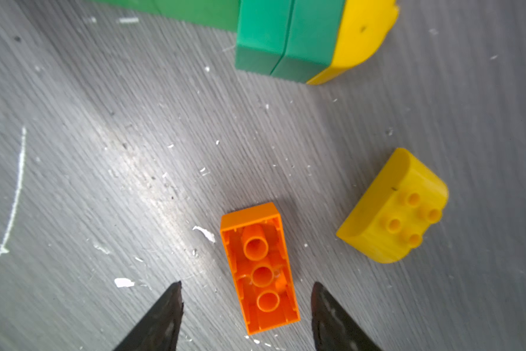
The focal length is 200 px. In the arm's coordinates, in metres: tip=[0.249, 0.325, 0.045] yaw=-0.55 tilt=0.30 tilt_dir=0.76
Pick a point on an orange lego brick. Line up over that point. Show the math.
Orange lego brick: at (251, 227)
Going straight down, the gripper lands at: (250, 278)
Offset right in the picture ~ 0.000 m
Offset up in the picture ~ 0.025 m
Picture right, in the arm's axes = (cos(yaw), sin(yaw)) = (cos(-0.55), sin(-0.55)) = (0.853, -0.523)
Picture up, in the arm's axes = (-sin(yaw), cos(yaw)) = (0.523, 0.853)
Move = offset right * picture right + offset up * picture up = 0.000 * (0.853, -0.523) + 0.025 * (0.523, 0.853) = (0.013, 0.021) m
Goal = tip + move = (0.249, 0.325) + (0.013, 0.021) = (0.262, 0.346) m
Length of the move = sqrt(0.013**2 + 0.021**2) = 0.025 m
Lined up already (within 0.02 m)? 0.025 >= 0.02, so no
